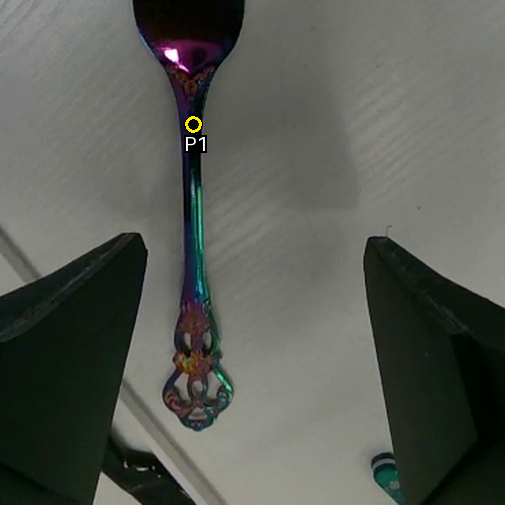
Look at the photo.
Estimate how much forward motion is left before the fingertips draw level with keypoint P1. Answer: approx. 2.0 cm
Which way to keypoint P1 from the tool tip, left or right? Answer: left
